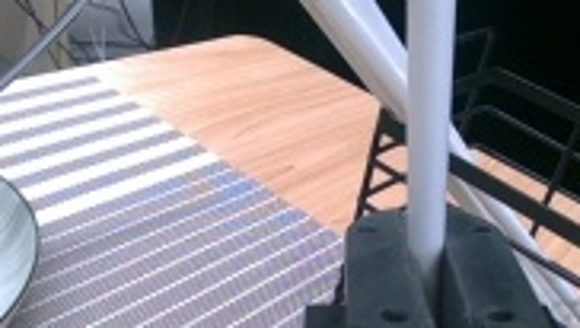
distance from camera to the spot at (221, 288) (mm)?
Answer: I'd say 336 millimeters.
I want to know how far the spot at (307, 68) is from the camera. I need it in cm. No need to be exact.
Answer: Maybe 59 centimeters.
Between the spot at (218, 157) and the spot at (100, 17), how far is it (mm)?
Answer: It comes to 1649 millimeters.
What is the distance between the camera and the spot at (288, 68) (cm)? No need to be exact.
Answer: 58 centimeters, roughly.
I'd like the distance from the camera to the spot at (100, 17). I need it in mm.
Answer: Estimated at 1972 millimeters.
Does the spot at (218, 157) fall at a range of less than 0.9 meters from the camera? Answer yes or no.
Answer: Yes.
